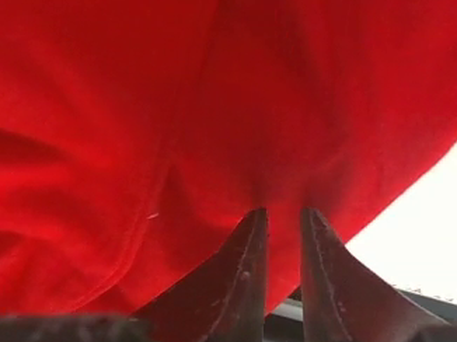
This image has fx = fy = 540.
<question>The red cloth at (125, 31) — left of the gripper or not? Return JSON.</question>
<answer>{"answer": true}</answer>
